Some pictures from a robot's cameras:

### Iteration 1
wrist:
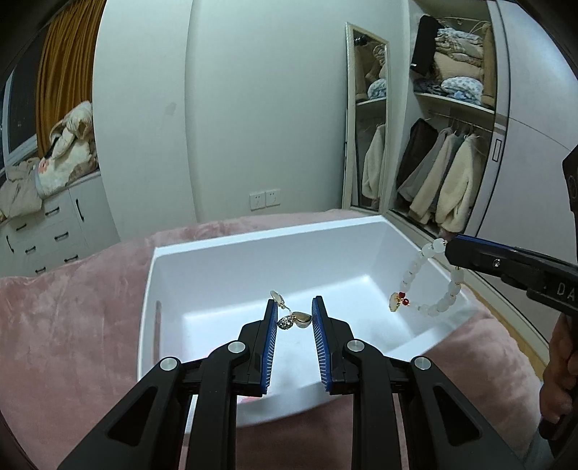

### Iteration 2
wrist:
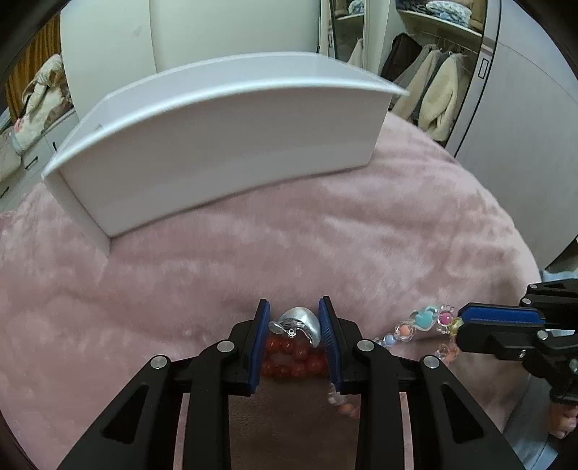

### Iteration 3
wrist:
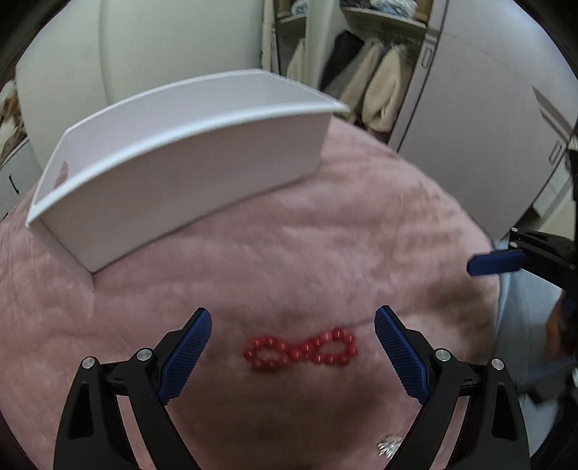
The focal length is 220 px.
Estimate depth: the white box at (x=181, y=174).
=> 14.6 centimetres
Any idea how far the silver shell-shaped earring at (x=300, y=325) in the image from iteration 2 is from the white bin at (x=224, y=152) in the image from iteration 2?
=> 12.5 centimetres
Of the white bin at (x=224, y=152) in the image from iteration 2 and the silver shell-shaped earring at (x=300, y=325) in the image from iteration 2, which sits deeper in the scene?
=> the white bin
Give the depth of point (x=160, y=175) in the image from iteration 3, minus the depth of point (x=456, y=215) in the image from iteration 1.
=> -104.0 centimetres
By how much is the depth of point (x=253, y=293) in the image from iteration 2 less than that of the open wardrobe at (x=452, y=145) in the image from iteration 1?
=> 97.0 centimetres
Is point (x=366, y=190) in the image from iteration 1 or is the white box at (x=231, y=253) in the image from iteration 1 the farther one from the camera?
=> point (x=366, y=190) in the image from iteration 1
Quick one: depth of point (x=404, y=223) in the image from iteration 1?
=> 155.5 centimetres
